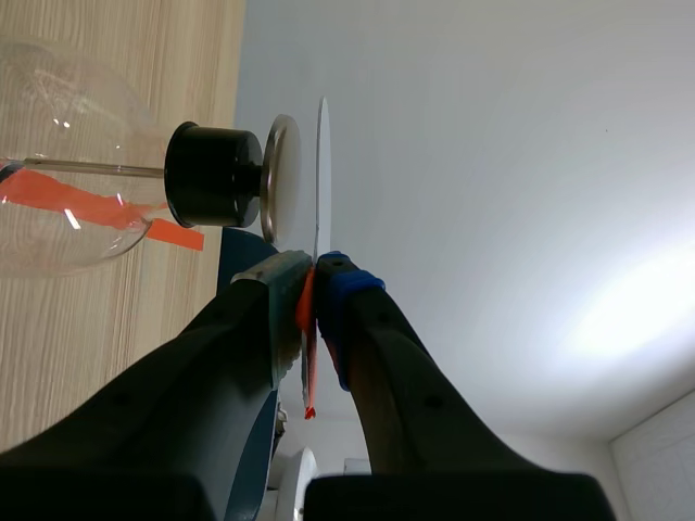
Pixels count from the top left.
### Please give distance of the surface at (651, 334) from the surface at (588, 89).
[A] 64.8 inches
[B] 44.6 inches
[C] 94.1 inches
[B]

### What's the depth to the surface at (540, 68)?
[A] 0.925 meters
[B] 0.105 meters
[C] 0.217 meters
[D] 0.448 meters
[A]

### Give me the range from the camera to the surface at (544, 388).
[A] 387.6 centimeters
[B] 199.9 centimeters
[B]

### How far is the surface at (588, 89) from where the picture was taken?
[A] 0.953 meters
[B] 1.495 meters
[A]

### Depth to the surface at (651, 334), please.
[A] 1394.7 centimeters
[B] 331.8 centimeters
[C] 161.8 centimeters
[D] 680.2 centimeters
[C]

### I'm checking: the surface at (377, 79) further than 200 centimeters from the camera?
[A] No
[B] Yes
[A]

